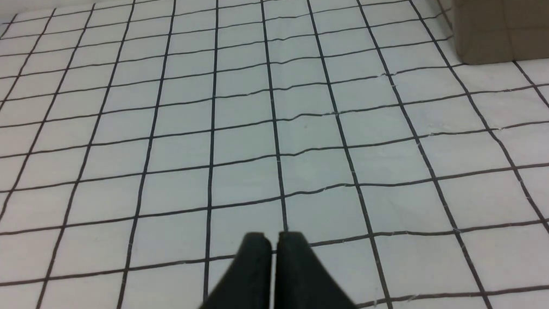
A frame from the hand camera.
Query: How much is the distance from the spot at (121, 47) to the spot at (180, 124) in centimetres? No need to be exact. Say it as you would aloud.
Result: Fifteen centimetres.
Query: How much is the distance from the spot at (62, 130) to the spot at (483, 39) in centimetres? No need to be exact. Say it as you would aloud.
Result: Thirty-three centimetres.
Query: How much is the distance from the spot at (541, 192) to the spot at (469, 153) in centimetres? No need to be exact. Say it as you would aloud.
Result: Five centimetres.
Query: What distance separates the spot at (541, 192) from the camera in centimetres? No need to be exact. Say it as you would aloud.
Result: Twenty-nine centimetres.
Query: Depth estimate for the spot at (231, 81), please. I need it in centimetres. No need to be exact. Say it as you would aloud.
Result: Forty-one centimetres.
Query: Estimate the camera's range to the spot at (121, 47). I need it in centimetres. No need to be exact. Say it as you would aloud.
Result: Forty-eight centimetres.
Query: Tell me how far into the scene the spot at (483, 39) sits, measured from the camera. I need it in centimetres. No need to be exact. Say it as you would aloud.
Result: Thirty-seven centimetres.
